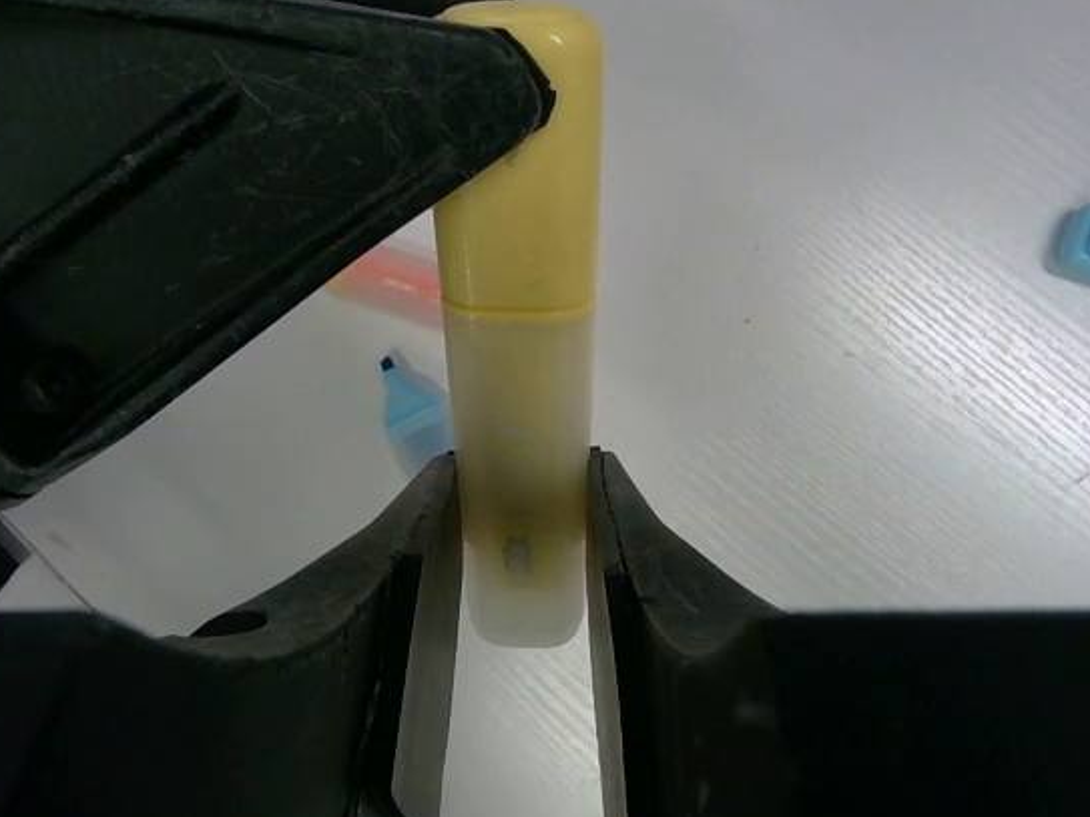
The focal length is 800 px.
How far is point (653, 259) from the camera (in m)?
0.291
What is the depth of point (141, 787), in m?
0.038
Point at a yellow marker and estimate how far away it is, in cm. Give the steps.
Position in the image: (516, 231)
Edge pixels: (445, 321), (593, 326)
Size in pixels = √((593 − 445)² + (326 − 321)²) = 148 px
True size ≈ 2.2 cm
Distance from the camera = focal length × true size / size in pixels = 800 × 2.2 / 148 = 11.9 cm
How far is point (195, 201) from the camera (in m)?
0.094
